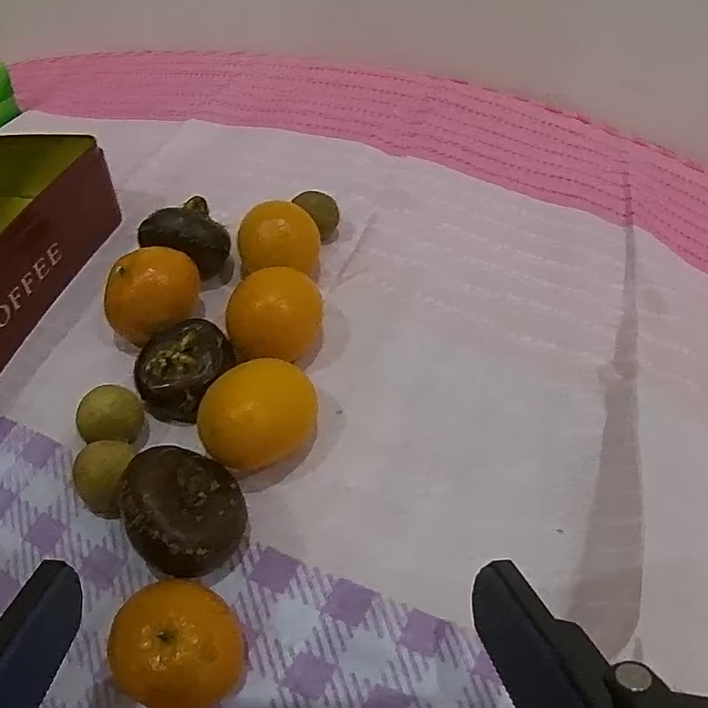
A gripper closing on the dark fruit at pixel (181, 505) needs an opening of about 0.040 metres.
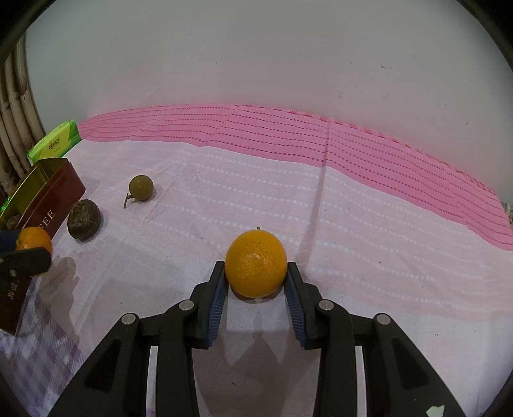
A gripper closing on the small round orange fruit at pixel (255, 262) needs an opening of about 0.034 metres.
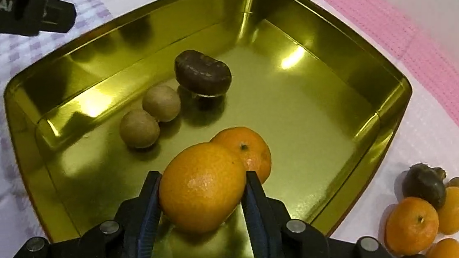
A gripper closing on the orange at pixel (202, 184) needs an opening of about 0.033 metres.
